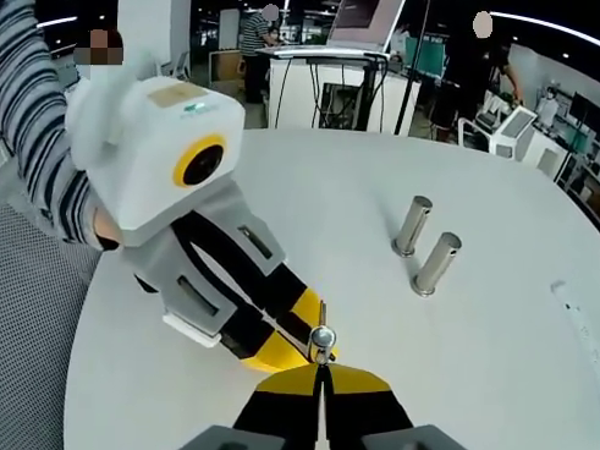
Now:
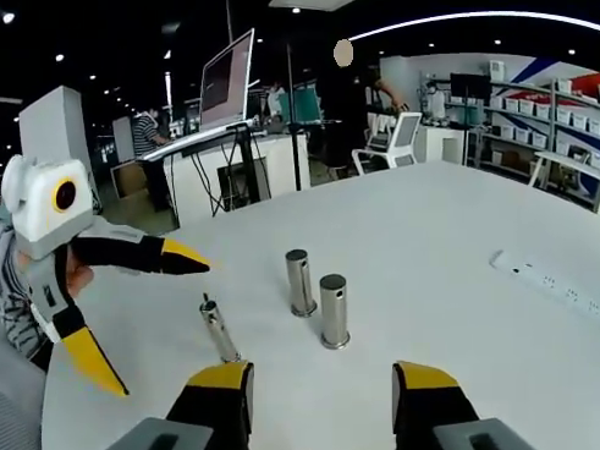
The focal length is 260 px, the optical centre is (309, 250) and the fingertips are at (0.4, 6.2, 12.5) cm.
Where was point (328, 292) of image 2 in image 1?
[445, 247]
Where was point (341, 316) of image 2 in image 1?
[441, 270]
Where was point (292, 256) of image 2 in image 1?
[419, 201]
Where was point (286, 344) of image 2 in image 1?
[381, 273]
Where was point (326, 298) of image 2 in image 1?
[439, 251]
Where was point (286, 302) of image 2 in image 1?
[388, 235]
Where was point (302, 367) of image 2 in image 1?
[390, 299]
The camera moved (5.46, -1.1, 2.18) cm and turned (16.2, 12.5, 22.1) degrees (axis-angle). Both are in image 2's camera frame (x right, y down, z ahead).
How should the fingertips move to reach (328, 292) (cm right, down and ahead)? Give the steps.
In image 1: (445, 247)
Lens distortion: too large to triangulate
Depth ≈ 18.4 cm
Right of the camera = (x - centre x) · depth / focal length = (328 - 309) · 18.4 / 260 = 1.3 cm
Down from the camera = (y - centre y) · depth / focal length = (292 - 250) · 18.4 / 260 = 3.0 cm
Offset = (right, down, depth) - fingertips = (1.3, 3.0, 18.4) - (0.4, 6.2, 12.5) = (0.9, -3.2, 5.9) cm
Would closing now pinch that exact spot? no
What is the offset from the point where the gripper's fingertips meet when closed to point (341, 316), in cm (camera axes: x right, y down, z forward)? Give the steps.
In image 1: (441, 270)
Lens distortion: too large to triangulate
Depth ≈ 19.4 cm
Right of the camera = (x - centre x) · depth / focal length = (341 - 309) · 19.4 / 260 = 2.4 cm
Down from the camera = (y - centre y) · depth / focal length = (316 - 250) · 19.4 / 260 = 4.9 cm
Offset = (right, down, depth) - fingertips = (2.4, 4.9, 19.4) - (0.4, 6.2, 12.5) = (2.0, -1.3, 6.9) cm
Would closing now pinch that exact spot? no
